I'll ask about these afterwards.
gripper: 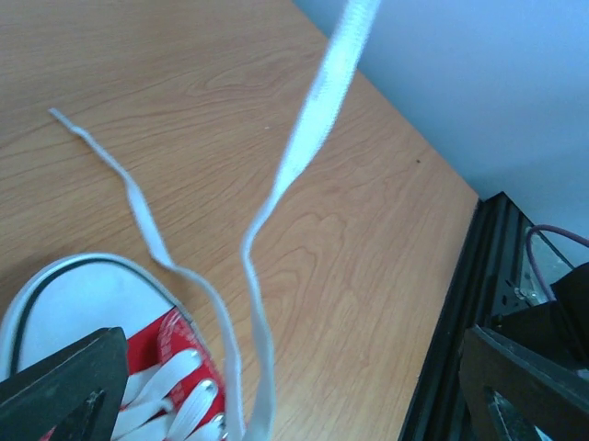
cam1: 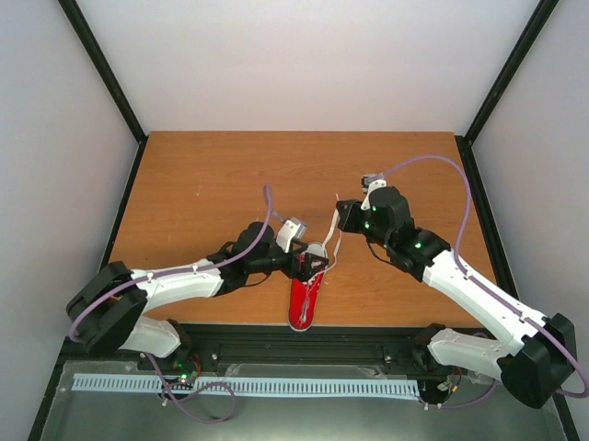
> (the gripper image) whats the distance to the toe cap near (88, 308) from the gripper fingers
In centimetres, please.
The toe cap near (88, 308) is 10.7 cm away.
